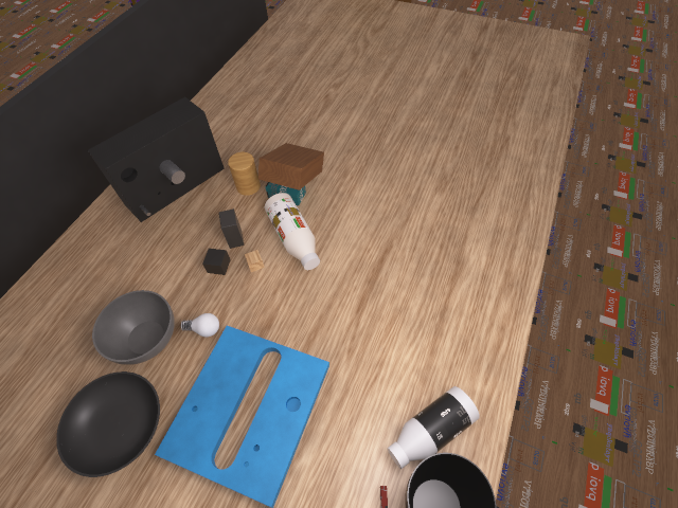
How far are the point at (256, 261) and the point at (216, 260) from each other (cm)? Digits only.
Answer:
6.7
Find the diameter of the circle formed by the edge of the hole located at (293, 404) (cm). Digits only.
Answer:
2.1
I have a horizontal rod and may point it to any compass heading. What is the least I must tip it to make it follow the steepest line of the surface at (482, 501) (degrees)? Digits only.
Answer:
84
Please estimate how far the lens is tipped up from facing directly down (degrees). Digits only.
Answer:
34
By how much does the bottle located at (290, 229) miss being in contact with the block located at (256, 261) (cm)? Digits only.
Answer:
4.3
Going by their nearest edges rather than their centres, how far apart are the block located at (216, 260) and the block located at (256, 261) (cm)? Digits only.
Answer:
3.0
